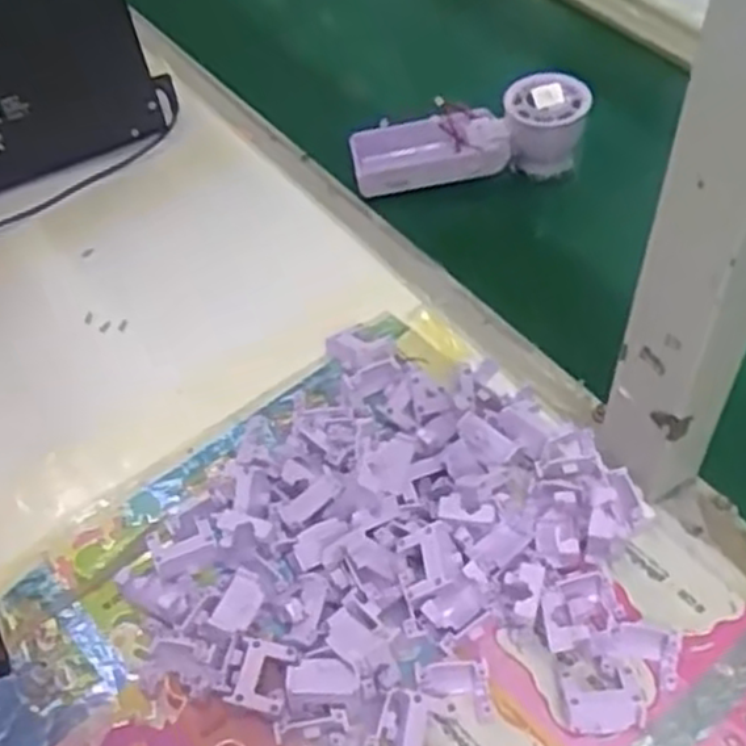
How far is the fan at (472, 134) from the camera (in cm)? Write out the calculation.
Edge pixels: (350, 151), (587, 120)
Physical span ≈ 17.6 cm
Span in pixels = √((587 − 350)² + (151 − 120)²) = 239 px
Focal length ≈ 950 px
Depth = focal length × physical span / span in pixels = 950 × 17.6 / 239 = 70.0 cm
